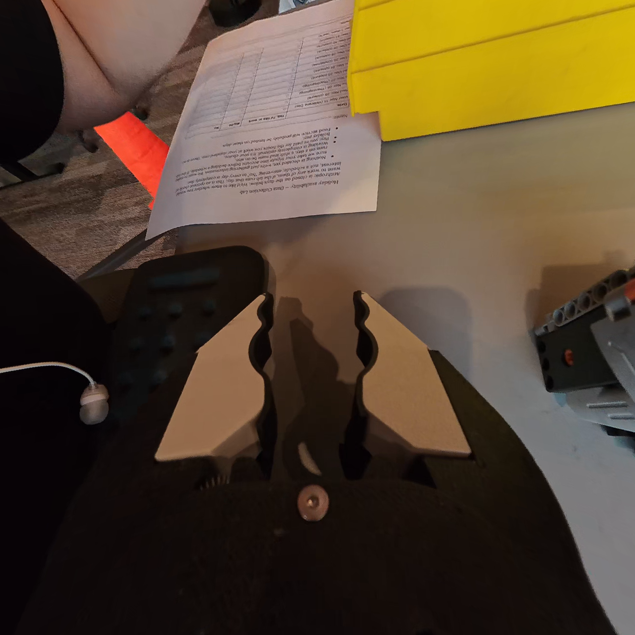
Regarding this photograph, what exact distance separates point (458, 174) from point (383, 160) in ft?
0.170

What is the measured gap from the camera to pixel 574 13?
4.77 inches

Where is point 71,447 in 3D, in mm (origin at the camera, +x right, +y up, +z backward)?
(-132, -70, -143)

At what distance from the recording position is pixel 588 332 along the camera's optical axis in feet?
0.309

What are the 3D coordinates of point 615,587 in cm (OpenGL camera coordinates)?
(10.6, -9.6, -9.5)

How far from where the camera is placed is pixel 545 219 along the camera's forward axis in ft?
0.482

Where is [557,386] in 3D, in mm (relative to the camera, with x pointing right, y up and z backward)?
(101, -29, -112)

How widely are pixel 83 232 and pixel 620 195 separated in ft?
6.512

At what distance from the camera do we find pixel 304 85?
24.3 centimetres

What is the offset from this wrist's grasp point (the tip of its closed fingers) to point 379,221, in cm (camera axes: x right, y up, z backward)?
(4.2, 5.0, -2.1)

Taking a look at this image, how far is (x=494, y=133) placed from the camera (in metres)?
0.175

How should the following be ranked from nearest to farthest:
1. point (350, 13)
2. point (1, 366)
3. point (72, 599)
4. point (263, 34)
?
point (72, 599)
point (1, 366)
point (350, 13)
point (263, 34)

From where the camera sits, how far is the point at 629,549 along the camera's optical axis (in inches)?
3.82

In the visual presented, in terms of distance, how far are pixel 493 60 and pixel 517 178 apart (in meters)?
0.062

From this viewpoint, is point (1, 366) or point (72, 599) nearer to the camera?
point (72, 599)

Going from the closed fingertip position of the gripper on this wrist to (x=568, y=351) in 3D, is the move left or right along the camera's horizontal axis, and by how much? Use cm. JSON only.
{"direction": "right", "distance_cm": 10.2}

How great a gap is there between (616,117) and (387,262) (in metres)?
0.159

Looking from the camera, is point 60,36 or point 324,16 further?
point 324,16

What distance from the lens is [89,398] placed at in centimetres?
14.2

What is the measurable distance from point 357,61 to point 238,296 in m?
0.145

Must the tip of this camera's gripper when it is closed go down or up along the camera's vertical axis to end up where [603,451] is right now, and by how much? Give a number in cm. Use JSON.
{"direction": "down", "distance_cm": 6.8}

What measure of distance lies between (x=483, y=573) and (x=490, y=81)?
21.7cm

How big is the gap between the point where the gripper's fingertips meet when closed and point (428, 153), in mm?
129

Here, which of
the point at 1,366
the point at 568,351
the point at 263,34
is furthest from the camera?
the point at 263,34

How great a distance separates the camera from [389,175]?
0.185 metres

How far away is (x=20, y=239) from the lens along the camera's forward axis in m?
0.170

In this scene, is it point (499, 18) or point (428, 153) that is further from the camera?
point (428, 153)
